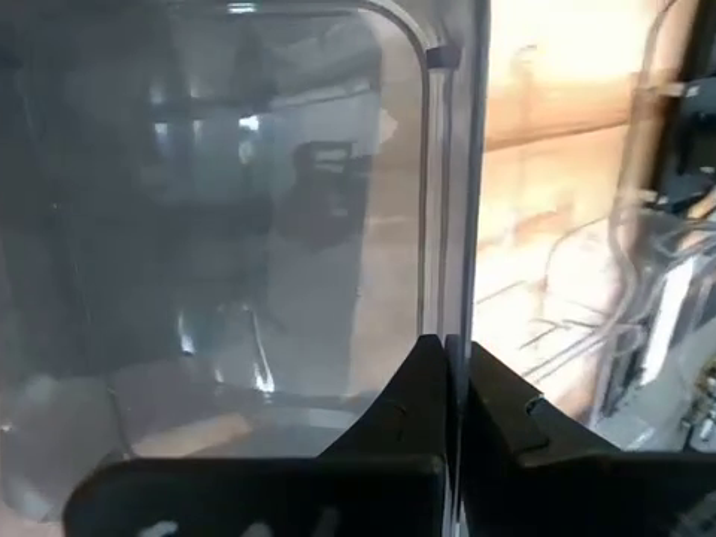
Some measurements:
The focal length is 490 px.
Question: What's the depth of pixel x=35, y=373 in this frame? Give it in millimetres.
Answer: 247 mm.

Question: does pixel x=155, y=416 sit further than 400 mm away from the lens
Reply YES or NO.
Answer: NO.

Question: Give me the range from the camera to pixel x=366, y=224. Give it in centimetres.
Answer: 31.3 cm.

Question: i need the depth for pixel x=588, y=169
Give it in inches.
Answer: 16.8 in.

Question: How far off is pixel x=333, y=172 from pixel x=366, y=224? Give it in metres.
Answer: 0.043 m.

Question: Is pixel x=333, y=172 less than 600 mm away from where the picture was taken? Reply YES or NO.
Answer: YES.

